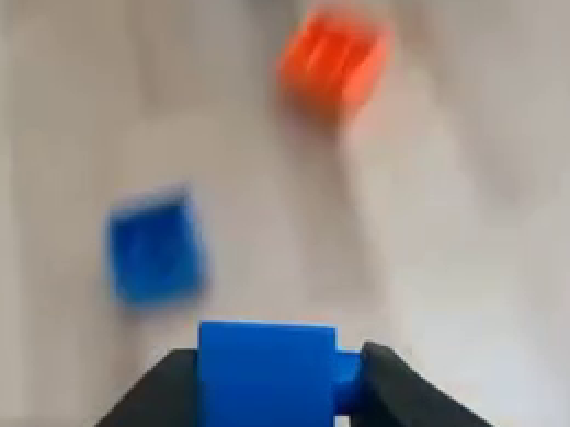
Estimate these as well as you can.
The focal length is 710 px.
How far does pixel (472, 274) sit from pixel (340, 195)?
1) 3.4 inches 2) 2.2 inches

2) 2.2 inches

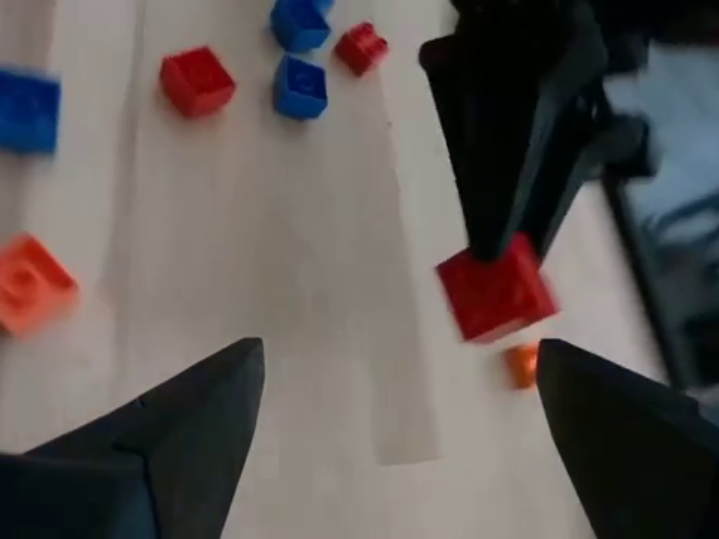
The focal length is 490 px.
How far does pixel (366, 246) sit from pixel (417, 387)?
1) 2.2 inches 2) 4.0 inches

2) 4.0 inches

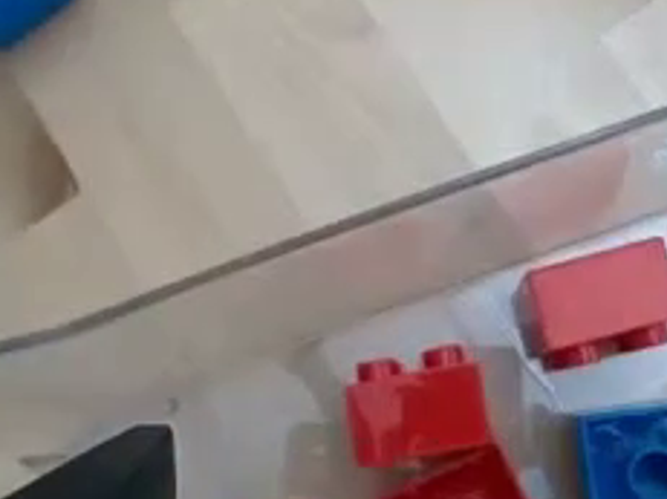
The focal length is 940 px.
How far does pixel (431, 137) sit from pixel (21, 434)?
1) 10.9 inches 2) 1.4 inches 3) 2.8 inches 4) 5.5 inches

4) 5.5 inches

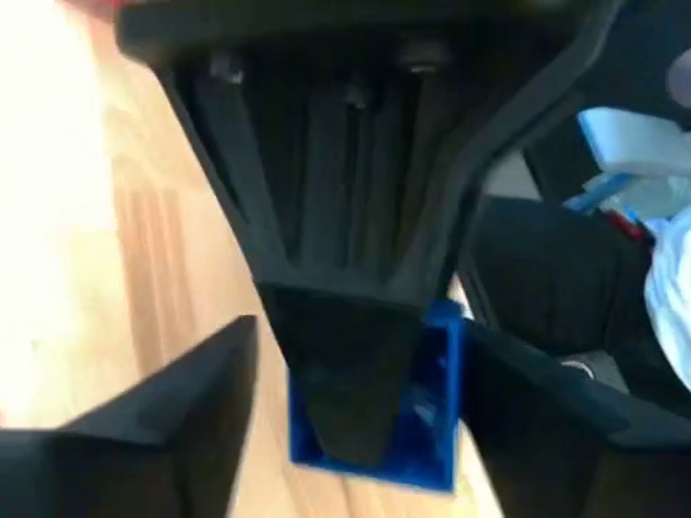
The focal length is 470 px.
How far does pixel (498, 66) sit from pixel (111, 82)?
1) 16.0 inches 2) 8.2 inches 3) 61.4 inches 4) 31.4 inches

2) 8.2 inches

